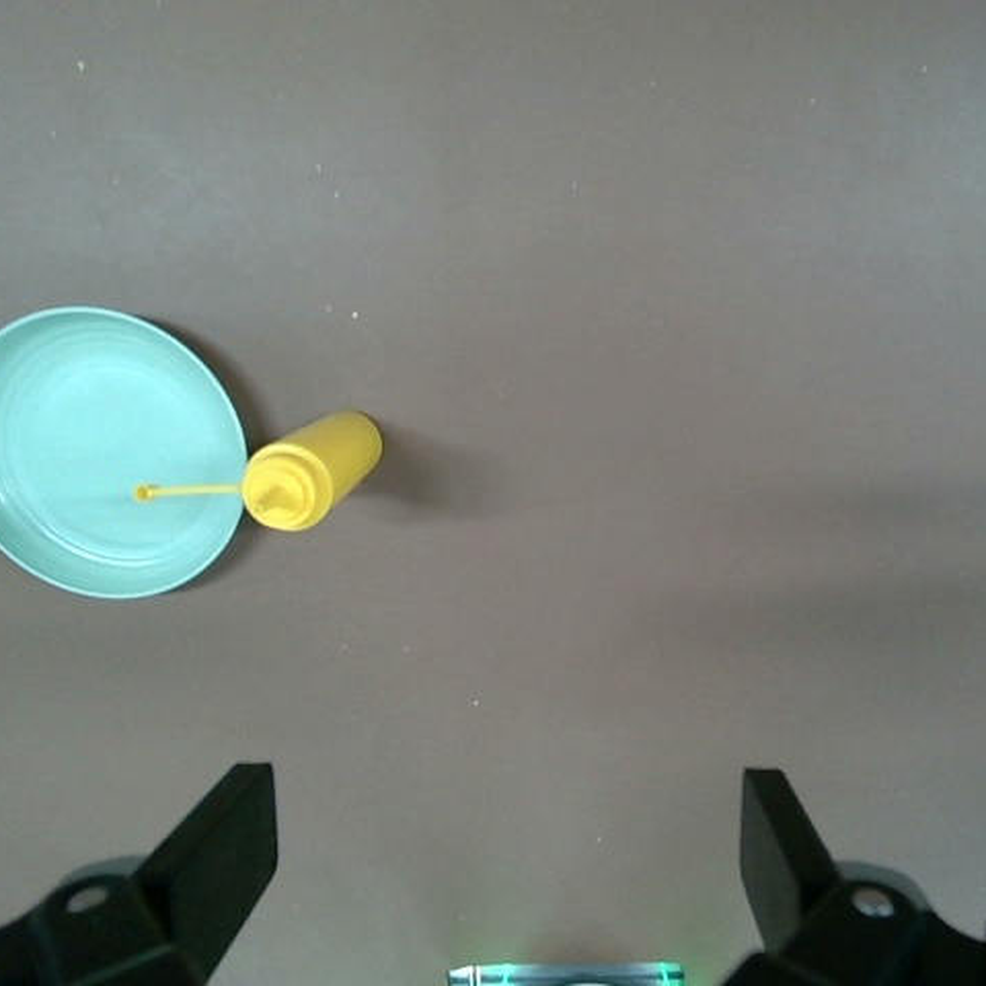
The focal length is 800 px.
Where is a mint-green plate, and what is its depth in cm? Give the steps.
Location: (83, 405)
Edge pixels: (97, 309), (97, 596)
Span in pixels = 596 - 309 = 287 px
Physical span: about 19.8 cm
Distance from the camera = focal length * physical span / span in pixels = 800 * 19.8 / 287 = 55.2 cm
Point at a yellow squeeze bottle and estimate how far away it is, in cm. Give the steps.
Location: (302, 473)
Edge pixels: (294, 432), (331, 506)
Span in pixels = sqrt((331 - 294)^2 + (506 - 432)^2) = 83 px
Physical span: about 4.5 cm
Distance from the camera = focal length * physical span / span in pixels = 800 * 4.5 / 83 = 43.4 cm
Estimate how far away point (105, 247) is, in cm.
52.3
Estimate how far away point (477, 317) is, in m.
0.534
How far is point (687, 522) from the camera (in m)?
0.569
